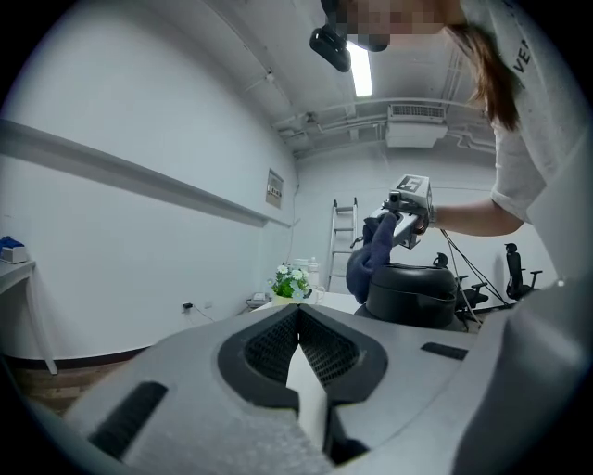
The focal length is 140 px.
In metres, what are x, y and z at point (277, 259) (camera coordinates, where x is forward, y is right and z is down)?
(2.324, -0.324, 0.368)

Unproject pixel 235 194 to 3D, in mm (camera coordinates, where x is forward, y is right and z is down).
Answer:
(1456, -681, -483)

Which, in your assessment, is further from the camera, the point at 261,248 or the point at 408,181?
the point at 261,248

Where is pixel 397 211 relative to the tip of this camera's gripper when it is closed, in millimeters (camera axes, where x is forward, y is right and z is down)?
(153, 208, -109)

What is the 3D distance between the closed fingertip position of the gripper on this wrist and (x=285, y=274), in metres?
0.356

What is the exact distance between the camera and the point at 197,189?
1065 millimetres

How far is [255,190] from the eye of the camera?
5.721 feet

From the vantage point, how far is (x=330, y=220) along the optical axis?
2.415m

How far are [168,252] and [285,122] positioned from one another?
2479 mm

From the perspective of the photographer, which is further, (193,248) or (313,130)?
(313,130)

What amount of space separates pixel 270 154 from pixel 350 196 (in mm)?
1523

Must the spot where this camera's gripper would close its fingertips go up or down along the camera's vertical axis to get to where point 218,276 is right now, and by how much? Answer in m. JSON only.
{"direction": "down", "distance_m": 0.366}

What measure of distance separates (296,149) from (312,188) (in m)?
0.947

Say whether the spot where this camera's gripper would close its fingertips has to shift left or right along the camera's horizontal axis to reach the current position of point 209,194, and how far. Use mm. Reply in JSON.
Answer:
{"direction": "left", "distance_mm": 842}

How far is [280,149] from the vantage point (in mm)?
2266

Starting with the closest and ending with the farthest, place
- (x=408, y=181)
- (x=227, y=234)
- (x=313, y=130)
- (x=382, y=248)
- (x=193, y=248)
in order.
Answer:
(x=382, y=248)
(x=408, y=181)
(x=193, y=248)
(x=227, y=234)
(x=313, y=130)

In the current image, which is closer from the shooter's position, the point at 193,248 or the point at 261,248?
the point at 193,248

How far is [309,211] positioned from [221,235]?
1644mm

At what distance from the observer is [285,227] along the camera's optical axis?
2537mm

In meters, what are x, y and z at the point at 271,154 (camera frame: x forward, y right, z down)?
(2.051, -0.400, -1.342)

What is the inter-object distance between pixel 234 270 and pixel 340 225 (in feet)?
5.850

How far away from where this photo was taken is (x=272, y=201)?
6.945 ft

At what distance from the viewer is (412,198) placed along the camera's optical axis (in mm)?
238

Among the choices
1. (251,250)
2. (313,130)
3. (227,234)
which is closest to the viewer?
(227,234)

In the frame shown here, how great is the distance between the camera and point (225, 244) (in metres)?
1.482

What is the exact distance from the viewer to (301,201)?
270.9 cm

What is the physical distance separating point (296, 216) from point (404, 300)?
103.91 inches
